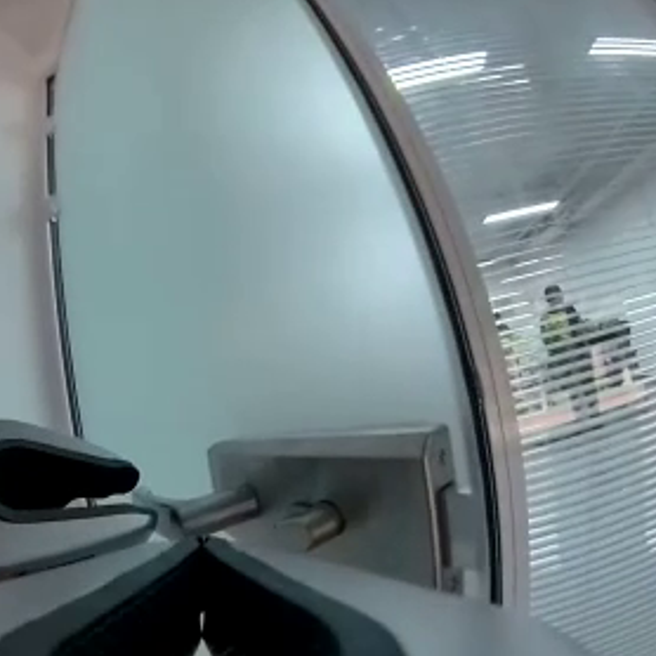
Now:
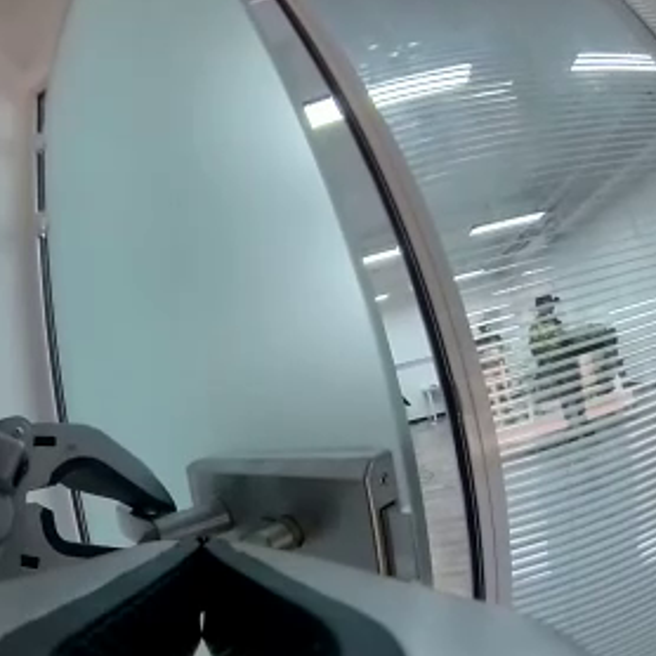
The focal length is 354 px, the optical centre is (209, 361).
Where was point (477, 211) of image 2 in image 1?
[493, 197]
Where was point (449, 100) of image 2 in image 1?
[465, 83]
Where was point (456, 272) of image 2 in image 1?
[477, 256]
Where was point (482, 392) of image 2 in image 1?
[504, 379]
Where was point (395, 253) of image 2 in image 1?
[418, 236]
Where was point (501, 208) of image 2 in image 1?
[517, 195]
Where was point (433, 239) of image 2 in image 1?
[455, 222]
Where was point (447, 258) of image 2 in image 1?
[469, 242]
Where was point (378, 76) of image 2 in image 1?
[395, 57]
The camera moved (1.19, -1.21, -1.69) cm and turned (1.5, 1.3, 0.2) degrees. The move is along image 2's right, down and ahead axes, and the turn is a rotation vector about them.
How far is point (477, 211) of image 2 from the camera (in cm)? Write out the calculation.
Match in image 1: (493, 197)
Lens distortion: too large to triangulate
Depth ≈ 58.2 cm
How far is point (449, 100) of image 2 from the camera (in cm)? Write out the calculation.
Match in image 1: (465, 83)
Lens distortion: too large to triangulate
Depth ≈ 60.2 cm
